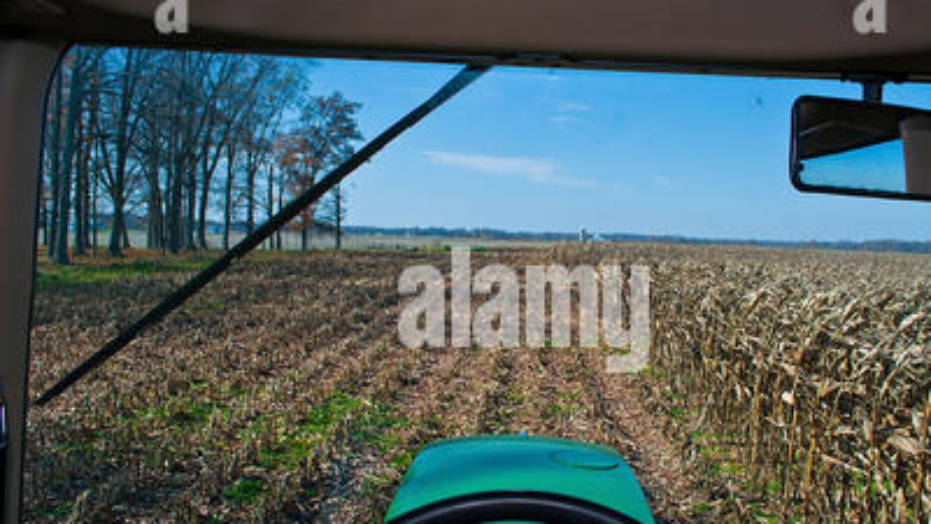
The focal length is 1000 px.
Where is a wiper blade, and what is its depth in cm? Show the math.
Position in the image: (268, 229)
Edges: (40, 401), (487, 66)
Size in the image = √((487 − 40)² + (401 − 66)²) = 559 px
Physical size ≈ 67.3 cm
Distance from the camera = focal length × physical size ÷ size in the image = 1000 × 67.3 ÷ 559 = 120.4 cm
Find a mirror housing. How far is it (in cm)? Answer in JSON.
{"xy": [866, 150], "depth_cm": 132.2}
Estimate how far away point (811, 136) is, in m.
1.293
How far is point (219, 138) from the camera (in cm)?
139.9
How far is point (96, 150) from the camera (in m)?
1.338
